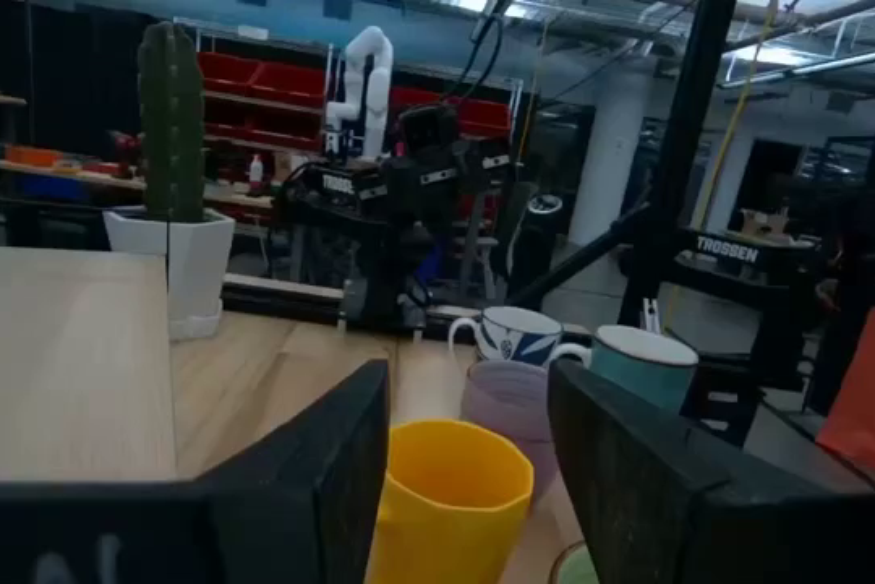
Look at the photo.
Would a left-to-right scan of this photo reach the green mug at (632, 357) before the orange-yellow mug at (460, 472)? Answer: no
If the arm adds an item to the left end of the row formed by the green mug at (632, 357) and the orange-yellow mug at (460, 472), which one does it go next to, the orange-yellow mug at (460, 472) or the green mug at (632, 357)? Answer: the orange-yellow mug
